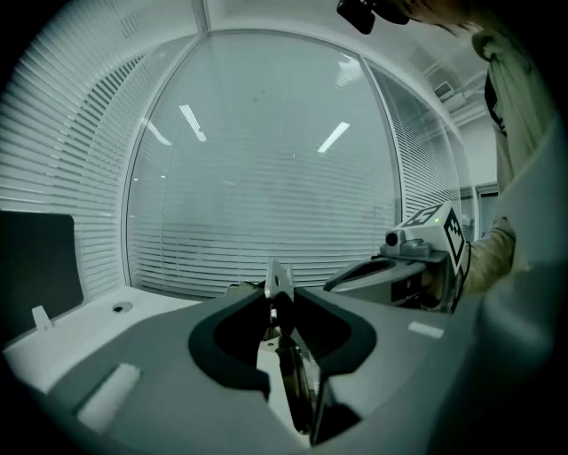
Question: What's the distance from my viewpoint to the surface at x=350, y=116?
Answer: approx. 0.479 m

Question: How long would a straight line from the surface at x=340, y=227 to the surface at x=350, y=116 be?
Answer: approx. 0.520 m

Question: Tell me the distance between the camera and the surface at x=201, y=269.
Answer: approx. 0.406 m

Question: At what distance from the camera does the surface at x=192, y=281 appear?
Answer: approx. 0.399 m

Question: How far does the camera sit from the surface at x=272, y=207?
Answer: approx. 0.437 m

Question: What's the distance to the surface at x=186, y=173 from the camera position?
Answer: approx. 0.388 m

